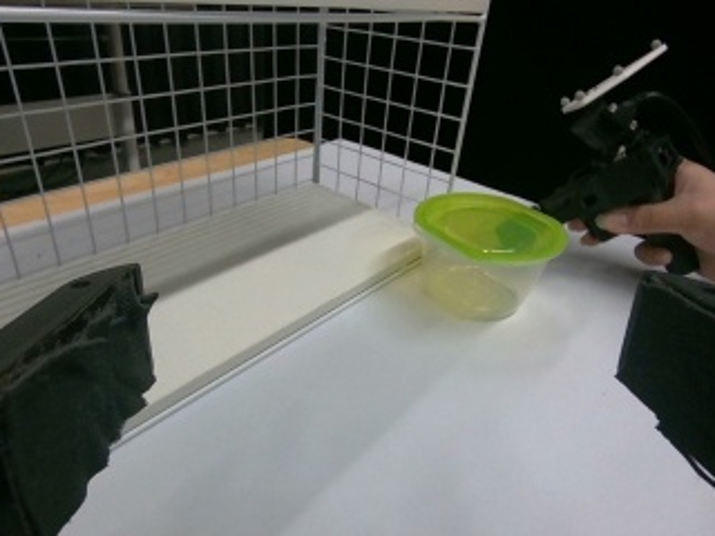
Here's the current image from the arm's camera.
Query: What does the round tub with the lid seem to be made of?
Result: Translucent plastic
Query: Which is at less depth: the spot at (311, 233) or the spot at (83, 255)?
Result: The spot at (83, 255)
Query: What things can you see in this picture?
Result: A lidded container, wire grid panels, a white board, a hand holding a black device, and gripper jaws
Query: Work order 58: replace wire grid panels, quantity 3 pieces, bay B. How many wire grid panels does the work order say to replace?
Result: 3 pieces
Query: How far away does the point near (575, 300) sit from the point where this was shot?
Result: 389 mm
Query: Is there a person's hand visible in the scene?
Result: Yes, a hand is visible on the right side.
